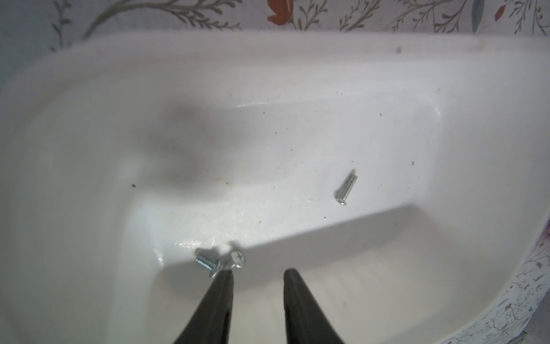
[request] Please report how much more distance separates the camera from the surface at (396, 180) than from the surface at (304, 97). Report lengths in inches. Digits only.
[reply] 1.5
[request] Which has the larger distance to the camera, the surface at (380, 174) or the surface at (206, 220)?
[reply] surface at (380, 174)
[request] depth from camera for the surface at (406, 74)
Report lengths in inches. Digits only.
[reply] 4.6
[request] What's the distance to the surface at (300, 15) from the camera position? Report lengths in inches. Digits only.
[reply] 3.8
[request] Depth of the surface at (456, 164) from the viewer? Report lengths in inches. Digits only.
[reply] 5.7
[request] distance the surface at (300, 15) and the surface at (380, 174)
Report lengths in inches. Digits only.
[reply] 4.2
